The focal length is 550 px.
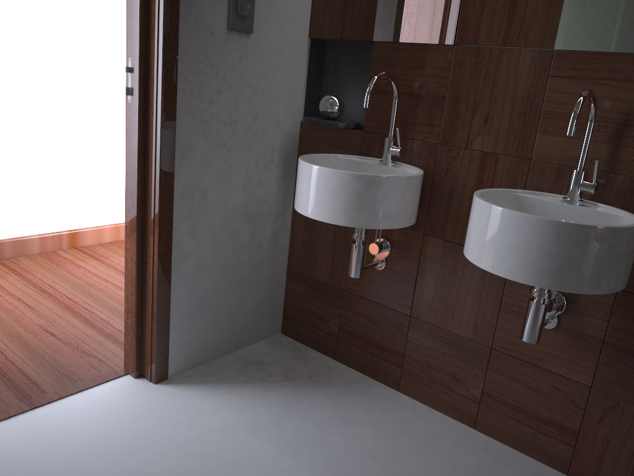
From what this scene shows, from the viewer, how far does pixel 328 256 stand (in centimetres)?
225

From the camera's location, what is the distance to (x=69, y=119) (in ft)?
10.2

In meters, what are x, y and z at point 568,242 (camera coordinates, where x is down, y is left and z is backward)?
(0.01, -0.58, -1.26)

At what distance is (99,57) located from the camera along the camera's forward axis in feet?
10.3

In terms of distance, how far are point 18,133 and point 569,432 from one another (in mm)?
2907

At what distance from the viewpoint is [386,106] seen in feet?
6.45

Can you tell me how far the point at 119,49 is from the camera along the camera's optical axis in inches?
127

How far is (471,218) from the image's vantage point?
1.47m

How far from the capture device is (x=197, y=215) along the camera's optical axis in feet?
6.40

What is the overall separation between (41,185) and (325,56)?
72.7 inches

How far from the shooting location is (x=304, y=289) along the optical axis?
92.8 inches

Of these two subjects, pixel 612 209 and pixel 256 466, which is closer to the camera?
pixel 612 209

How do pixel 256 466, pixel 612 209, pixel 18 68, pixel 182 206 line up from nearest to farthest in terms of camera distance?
1. pixel 612 209
2. pixel 256 466
3. pixel 182 206
4. pixel 18 68

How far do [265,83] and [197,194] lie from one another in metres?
0.49

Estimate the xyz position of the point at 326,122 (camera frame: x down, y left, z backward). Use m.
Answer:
(-0.43, -0.04, -2.03)

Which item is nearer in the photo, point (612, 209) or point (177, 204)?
point (612, 209)

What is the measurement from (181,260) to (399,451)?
979 mm

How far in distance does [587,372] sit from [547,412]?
0.20 meters

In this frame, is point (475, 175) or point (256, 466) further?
point (475, 175)

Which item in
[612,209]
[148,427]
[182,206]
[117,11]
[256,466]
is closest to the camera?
[612,209]

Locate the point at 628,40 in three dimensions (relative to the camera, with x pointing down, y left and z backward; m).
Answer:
(-0.52, -0.82, -1.46)

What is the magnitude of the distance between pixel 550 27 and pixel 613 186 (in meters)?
0.49

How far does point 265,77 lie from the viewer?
6.66 ft
